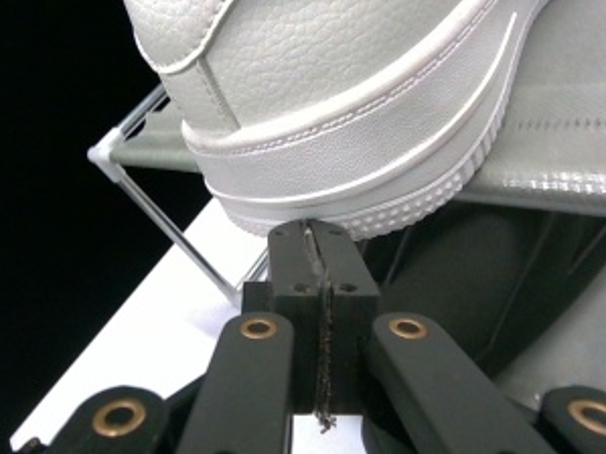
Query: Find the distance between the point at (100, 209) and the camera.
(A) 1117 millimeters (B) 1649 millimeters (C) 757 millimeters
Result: A
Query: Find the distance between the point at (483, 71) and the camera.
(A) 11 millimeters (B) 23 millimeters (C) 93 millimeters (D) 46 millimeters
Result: C
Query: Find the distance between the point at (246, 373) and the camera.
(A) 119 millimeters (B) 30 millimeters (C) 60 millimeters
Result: C
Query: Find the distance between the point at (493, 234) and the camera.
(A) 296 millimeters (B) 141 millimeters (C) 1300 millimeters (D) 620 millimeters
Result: A
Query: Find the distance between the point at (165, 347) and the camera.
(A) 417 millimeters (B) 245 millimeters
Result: A
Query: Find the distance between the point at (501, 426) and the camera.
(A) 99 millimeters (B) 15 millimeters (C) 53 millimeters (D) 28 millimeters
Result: C
